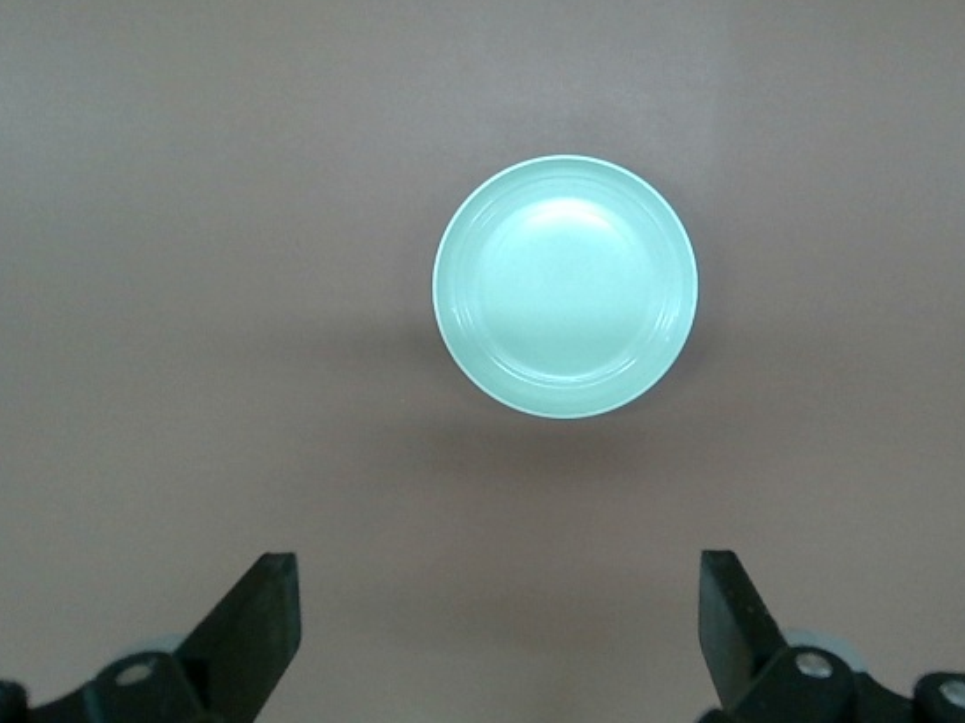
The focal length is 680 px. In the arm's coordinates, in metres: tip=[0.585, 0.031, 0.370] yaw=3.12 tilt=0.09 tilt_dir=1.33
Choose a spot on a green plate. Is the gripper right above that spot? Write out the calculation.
Green plate: pixel (566, 287)
Where the gripper would land: (539, 305)
Offset right in the image: about 0.021 m
Offset up in the image: about 0.013 m
Image right, in the arm's axes = (cos(yaw), sin(yaw)) = (cos(3.12), sin(3.12)) = (-1.000, 0.022)
Image up, in the arm's axes = (-sin(yaw), cos(yaw)) = (-0.022, -1.000)
Move = offset right * image right + offset up * image up = 0.021 * (-1.000, 0.022) + 0.013 * (-0.022, -1.000) = (-0.021, -0.013) m
Target = tip + move = (0.585, 0.031) + (-0.021, -0.013) = (0.564, 0.018) m
Length of the move = sqrt((-0.021)^2 + (-0.013)^2) = 0.025 m
Lined up (within 0.02 m)? 0.025 >= 0.02, so no
